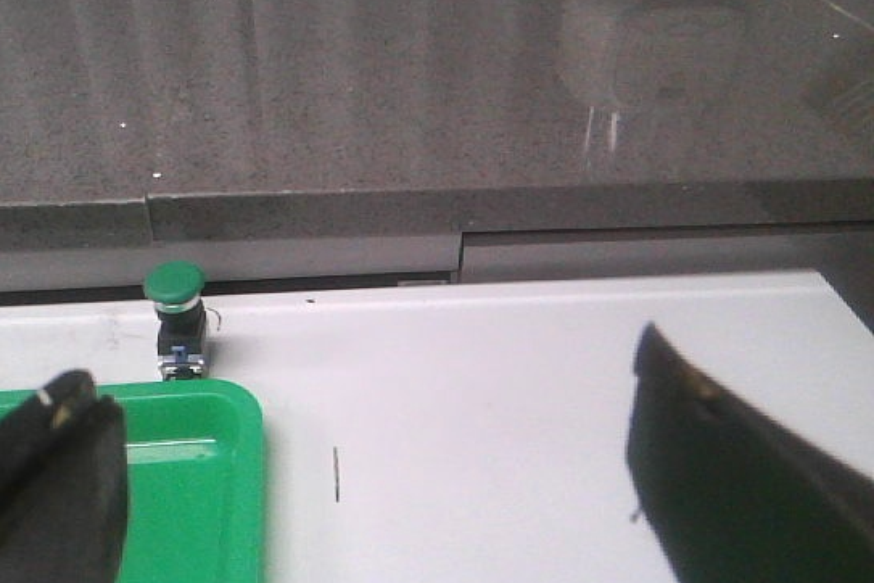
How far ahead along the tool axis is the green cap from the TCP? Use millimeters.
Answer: around 358 mm
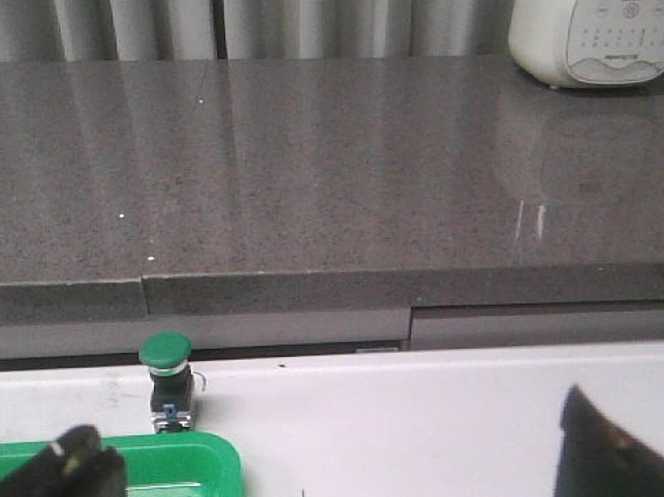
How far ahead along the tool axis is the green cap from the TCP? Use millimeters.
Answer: around 358 mm
